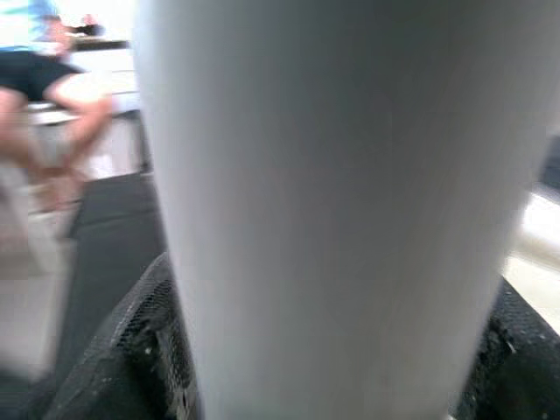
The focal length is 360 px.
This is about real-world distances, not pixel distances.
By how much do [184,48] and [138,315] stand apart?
0.148 feet

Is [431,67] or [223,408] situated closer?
[431,67]

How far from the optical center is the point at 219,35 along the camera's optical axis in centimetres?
4.1

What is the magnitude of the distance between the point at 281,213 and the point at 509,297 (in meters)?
0.048

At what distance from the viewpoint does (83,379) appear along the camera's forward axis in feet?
0.181

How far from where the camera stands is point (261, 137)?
0.045 m

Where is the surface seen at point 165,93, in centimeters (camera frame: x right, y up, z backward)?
(-1.6, 1.6, -4.8)

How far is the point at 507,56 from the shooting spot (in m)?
0.042

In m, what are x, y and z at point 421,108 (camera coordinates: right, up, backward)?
(0.017, 0.012, -0.043)

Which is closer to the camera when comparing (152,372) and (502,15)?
(502,15)

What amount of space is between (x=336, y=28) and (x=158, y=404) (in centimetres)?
6.5

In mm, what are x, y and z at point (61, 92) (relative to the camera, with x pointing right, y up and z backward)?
(-590, 312, -943)

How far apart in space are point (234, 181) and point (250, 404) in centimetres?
4.1

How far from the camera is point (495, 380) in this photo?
62 millimetres

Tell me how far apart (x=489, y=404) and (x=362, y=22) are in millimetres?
66

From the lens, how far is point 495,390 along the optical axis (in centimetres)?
6.1

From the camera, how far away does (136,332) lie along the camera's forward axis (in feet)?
0.198

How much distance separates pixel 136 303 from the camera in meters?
0.064

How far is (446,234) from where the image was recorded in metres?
0.051

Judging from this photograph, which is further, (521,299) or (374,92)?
(521,299)
